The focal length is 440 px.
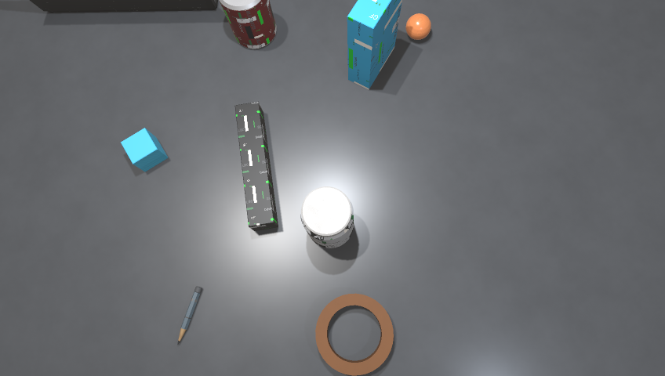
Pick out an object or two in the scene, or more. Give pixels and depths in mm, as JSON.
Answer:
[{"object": "ball", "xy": [418, 27], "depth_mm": 713}, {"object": "block", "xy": [144, 150], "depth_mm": 672}, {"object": "jar", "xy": [328, 216], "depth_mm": 562}]

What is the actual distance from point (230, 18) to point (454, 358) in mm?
606

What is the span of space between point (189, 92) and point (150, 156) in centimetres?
13.5

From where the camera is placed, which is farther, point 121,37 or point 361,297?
point 121,37

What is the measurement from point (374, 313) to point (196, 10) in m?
0.599

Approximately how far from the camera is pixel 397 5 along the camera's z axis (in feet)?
2.023

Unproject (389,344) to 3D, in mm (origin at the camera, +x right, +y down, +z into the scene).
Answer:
(78, 215, 603)

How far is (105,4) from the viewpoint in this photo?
76.2cm

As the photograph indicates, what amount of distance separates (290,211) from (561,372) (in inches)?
17.57

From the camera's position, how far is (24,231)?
0.692 meters

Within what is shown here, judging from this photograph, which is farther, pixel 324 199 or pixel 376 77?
pixel 376 77

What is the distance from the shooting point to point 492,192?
2.217 ft

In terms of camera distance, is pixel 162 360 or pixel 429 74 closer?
pixel 162 360

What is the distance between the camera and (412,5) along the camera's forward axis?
0.767 m

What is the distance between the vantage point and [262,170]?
0.657m

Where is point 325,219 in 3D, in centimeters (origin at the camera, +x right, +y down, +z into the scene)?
(-1.0, 4.1, 56.1)

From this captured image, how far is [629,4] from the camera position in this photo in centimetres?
74.9

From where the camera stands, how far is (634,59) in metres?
0.722
